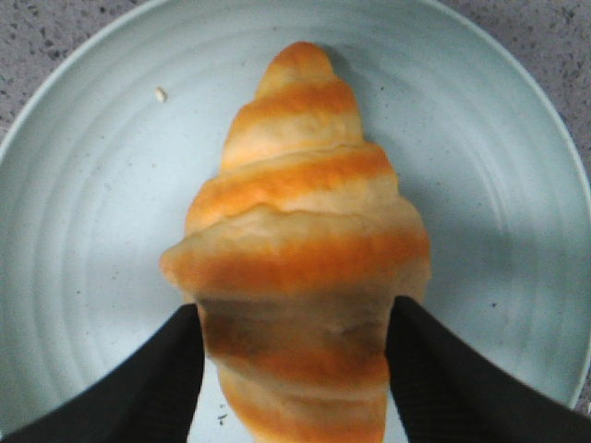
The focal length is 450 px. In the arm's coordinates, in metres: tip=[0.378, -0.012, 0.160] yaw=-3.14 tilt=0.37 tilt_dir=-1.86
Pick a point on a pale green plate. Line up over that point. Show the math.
Pale green plate: pixel (105, 165)
Where the gripper would land: (299, 328)
Error right in the picture ≈ -0.060 m
Error up in the picture ≈ 0.049 m
Picture right, in the arm's axes = (cos(yaw), sin(yaw)) = (cos(-3.14), sin(-3.14)) = (-1.000, -0.002)
Picture up, in the arm's axes = (-sin(yaw), cos(yaw)) = (0.002, -1.000)
Move = error right × picture right + error up × picture up = -0.060 × (-1.000, -0.002) + 0.049 × (0.002, -1.000) = (0.060, -0.049) m
New position = tip + move = (0.378, -0.012) + (0.060, -0.049) = (0.438, -0.061) m
Length of the move = √(0.060² + (-0.049)²) = 0.077 m
Lined up before the move (within 0.02 m)? 0.077 ≥ 0.02, so no
